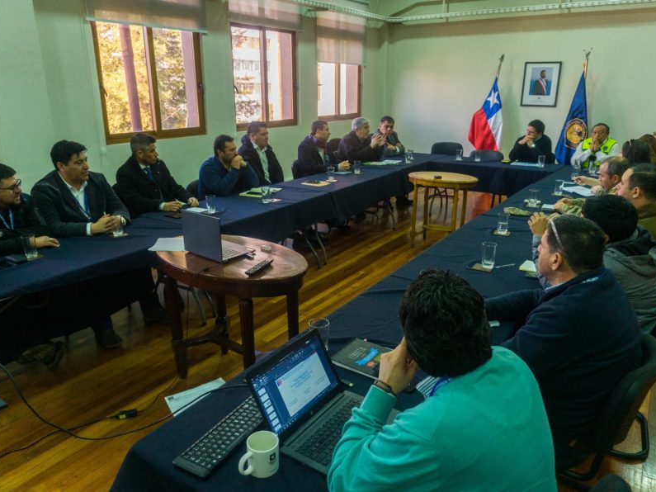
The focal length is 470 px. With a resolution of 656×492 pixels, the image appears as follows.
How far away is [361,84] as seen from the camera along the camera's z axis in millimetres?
8162

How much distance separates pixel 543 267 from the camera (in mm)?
1589

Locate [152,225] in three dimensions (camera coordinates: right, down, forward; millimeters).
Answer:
(-1190, -137, 3166)

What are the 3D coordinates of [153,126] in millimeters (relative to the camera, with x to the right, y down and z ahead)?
(-1966, -1347, 5279)

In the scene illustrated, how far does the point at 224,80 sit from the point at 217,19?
0.69 m

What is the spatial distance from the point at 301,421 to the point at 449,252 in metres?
1.65

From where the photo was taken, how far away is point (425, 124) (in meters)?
8.35

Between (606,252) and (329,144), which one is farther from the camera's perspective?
(329,144)

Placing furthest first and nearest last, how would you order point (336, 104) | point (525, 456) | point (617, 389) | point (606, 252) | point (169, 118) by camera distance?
point (336, 104) → point (169, 118) → point (606, 252) → point (617, 389) → point (525, 456)

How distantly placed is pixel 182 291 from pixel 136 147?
1.21 m

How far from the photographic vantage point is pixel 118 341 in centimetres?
297

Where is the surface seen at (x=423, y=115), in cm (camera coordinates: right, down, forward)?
(171, -232, 834)

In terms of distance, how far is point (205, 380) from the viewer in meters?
2.63

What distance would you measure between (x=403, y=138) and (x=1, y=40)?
639cm

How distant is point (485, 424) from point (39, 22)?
4.89 meters

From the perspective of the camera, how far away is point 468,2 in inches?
286

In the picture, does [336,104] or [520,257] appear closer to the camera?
[520,257]

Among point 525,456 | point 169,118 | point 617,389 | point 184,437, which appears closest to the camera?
point 525,456

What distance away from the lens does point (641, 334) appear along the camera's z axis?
1.51 meters

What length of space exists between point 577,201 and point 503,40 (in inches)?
189

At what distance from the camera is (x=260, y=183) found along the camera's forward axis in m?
4.62

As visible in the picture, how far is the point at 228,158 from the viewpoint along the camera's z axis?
4086 millimetres
